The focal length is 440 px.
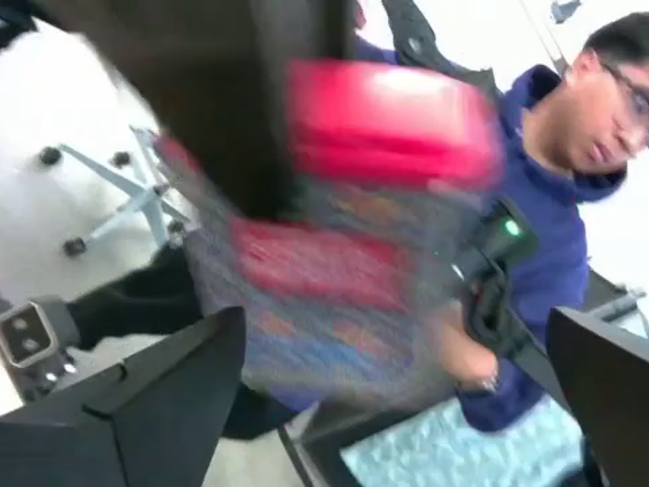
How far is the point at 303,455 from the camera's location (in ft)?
7.379

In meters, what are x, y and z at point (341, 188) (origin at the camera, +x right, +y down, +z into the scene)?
(0.004, -0.011, 0.088)

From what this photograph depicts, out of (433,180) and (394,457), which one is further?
(394,457)

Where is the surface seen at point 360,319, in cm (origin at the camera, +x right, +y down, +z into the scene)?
(0.9, 1.9, 10.8)

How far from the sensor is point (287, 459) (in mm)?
2136

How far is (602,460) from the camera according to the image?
3.25 inches

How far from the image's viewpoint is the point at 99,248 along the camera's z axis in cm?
172.3

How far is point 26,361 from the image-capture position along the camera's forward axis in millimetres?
367

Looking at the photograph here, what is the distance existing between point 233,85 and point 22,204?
5.739 ft

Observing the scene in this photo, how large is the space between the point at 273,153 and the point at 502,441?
238.6 centimetres

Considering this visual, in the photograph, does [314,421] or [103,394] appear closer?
[103,394]

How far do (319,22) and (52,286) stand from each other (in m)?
1.616

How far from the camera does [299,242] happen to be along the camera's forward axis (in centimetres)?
9.6

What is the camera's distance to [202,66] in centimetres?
6.8

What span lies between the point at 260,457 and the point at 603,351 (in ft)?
6.976

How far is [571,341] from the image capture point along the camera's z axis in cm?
9.2

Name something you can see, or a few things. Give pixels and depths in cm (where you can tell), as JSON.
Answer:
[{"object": "person", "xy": [572, 176]}, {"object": "box", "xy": [327, 271], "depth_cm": 10.0}]

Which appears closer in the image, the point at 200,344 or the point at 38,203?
the point at 200,344
